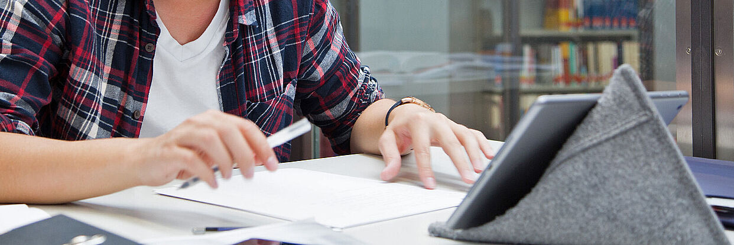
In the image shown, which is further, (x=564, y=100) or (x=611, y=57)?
(x=611, y=57)

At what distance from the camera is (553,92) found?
2.59 m

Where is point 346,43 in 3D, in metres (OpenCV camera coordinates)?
(-0.04, -0.16, 1.20)

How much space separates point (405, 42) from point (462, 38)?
284 millimetres

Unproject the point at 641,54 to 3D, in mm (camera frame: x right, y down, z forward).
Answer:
(906, -225, 1917)

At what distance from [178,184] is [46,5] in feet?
1.03

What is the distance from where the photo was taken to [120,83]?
0.90 metres

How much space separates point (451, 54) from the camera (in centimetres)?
288

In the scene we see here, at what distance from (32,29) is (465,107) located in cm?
235

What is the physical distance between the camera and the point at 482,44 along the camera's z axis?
2.81 m

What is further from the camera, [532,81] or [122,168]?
[532,81]

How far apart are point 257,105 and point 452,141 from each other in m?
0.42

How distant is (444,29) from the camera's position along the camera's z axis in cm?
288

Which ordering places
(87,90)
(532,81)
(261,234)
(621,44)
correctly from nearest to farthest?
1. (261,234)
2. (87,90)
3. (621,44)
4. (532,81)

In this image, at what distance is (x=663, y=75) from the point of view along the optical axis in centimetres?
169

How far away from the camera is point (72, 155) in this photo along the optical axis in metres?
0.56

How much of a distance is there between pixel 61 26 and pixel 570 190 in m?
0.70

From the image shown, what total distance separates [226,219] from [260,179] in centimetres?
18

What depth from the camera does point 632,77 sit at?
14.2 inches

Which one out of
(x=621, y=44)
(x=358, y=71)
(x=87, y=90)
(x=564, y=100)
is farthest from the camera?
(x=621, y=44)

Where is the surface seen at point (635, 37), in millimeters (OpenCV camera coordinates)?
(923, -292, 2002)

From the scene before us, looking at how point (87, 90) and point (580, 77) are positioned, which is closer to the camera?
point (87, 90)

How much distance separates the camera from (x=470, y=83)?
111 inches
